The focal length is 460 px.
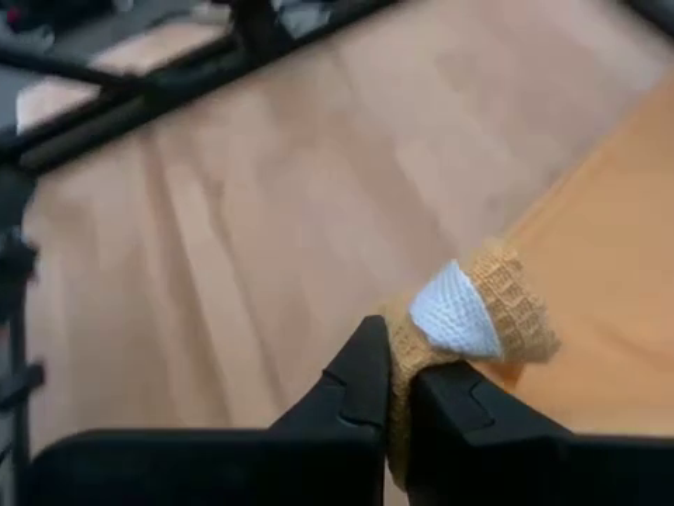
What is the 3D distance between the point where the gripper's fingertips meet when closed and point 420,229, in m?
0.316

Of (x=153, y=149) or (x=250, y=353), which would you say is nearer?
(x=250, y=353)

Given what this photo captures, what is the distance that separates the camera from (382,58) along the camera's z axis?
21.00 inches

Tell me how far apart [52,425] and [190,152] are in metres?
0.312

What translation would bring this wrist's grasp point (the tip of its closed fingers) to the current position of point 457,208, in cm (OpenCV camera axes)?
(9.8, -6.0, 30.8)

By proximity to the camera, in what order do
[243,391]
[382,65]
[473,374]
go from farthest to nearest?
[382,65] > [243,391] > [473,374]

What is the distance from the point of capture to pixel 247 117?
539mm

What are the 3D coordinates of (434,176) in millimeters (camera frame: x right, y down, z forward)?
(95, -75, 439)

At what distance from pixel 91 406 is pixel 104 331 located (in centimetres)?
7.2

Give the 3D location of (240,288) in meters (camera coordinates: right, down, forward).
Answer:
(-0.091, 0.034, 0.432)

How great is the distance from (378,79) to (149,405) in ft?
1.354

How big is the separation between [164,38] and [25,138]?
0.747 ft

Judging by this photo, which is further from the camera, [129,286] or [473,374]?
[129,286]

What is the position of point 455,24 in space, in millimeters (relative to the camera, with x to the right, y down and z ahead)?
(141, -271, 531)

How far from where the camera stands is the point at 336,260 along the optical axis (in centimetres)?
42.1

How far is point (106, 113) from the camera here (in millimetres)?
581

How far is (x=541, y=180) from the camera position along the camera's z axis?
409 mm

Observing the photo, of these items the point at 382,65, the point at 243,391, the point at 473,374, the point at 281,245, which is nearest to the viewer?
the point at 473,374

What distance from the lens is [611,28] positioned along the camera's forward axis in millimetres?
473

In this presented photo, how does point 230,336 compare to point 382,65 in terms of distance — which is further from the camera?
point 382,65

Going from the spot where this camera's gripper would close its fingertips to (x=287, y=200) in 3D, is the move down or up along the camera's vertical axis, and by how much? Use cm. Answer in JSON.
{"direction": "up", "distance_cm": 7.3}

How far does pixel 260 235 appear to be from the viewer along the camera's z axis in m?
0.455

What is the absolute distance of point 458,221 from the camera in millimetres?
411

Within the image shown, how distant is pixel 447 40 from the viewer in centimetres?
52.2

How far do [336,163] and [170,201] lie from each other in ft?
0.621

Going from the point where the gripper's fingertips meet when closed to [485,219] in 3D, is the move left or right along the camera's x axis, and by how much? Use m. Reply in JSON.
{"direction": "right", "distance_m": 0.121}

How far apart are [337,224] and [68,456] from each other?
408 millimetres
